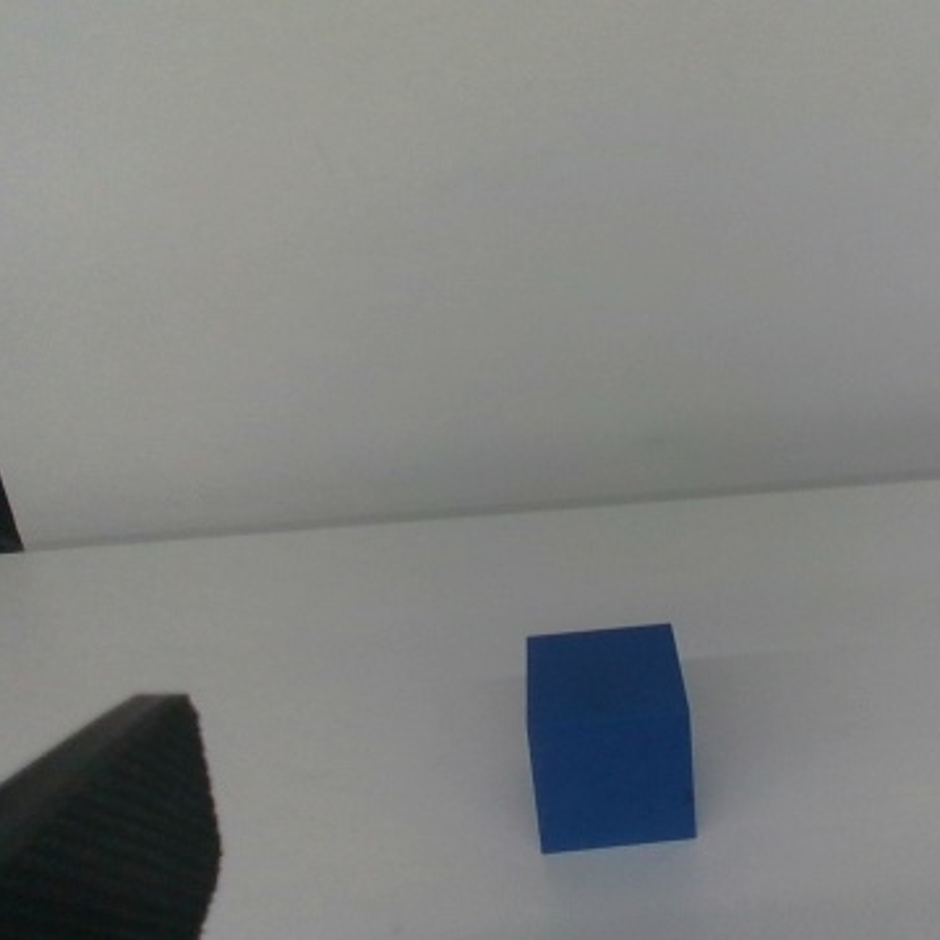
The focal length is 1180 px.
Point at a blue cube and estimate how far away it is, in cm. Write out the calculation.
Position in the image: (609, 732)
Opposite edges: (598, 629), (621, 844)
Span in pixels = √((621 - 598)² + (844 - 629)²) = 216 px
True span ≈ 6.8 cm
Depth = focal length × true span / span in pixels = 1180 × 6.8 / 216 = 37.1 cm
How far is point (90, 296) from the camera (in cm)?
56.8
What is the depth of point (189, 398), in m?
0.594
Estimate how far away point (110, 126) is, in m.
0.537
